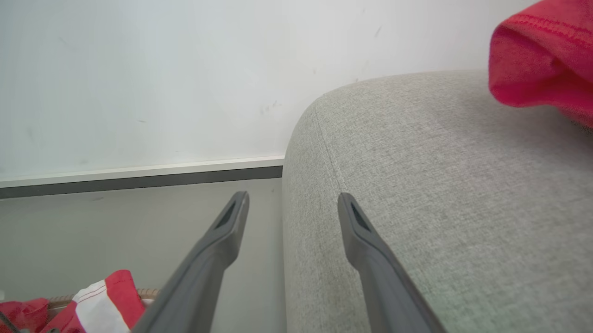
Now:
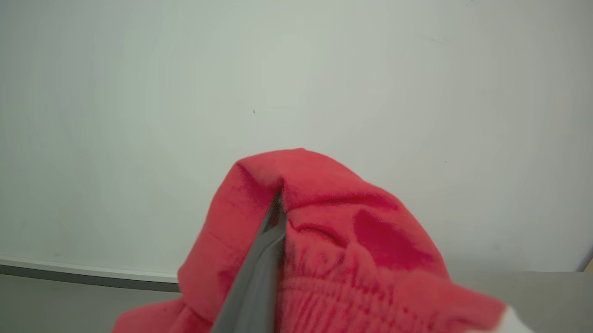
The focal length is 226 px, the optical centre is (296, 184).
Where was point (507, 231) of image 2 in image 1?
out of view
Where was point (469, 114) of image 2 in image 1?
out of view
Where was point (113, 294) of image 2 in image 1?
[138, 193]
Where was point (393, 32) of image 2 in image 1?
out of view
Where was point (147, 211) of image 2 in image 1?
[136, 75]
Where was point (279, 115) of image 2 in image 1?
out of view
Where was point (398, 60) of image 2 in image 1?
out of view
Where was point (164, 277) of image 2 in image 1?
[188, 165]
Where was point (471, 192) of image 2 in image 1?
out of view
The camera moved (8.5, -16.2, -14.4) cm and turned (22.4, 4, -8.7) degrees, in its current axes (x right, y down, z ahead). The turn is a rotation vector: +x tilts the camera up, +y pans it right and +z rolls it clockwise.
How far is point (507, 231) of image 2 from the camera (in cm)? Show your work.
Match in image 1: out of view, so can't triangulate
Depth by eye ≈ 73.1 cm
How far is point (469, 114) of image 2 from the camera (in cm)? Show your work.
Match in image 1: out of view, so can't triangulate
Depth by eye ≈ 57.7 cm
